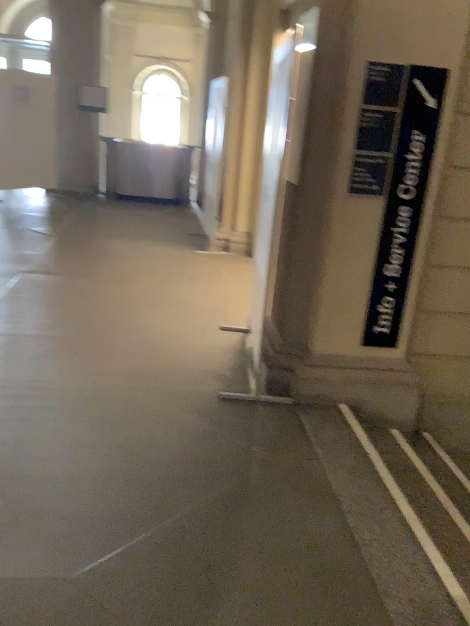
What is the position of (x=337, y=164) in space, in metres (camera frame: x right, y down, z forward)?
(0.54, -0.78, 3.27)

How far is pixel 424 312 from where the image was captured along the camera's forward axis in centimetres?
372

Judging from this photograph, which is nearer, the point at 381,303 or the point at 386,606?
the point at 386,606

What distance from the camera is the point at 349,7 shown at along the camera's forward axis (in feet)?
10.1

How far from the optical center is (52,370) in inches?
144

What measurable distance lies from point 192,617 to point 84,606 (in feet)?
1.12

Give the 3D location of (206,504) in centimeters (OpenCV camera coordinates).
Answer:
(-11, 78, 251)

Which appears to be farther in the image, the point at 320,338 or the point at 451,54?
the point at 320,338

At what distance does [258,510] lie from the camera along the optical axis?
98.5 inches

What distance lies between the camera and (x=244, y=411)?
3.36 metres

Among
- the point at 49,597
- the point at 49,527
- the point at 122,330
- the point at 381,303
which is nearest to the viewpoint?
the point at 49,597

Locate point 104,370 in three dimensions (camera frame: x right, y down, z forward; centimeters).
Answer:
(-78, 35, 372)

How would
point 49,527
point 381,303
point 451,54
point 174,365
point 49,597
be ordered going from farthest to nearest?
point 174,365 > point 381,303 > point 451,54 > point 49,527 > point 49,597

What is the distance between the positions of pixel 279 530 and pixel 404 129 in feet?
6.87

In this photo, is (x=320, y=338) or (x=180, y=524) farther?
(x=320, y=338)

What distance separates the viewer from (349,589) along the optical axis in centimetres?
211

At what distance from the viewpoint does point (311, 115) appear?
336cm

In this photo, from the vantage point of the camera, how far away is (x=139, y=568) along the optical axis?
212 cm

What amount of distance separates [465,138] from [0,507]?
2957 millimetres

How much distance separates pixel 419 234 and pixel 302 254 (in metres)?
0.65

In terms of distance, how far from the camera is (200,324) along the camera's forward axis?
4.73 metres

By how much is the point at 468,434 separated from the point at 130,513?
2507 mm

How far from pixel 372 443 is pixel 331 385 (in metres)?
0.39
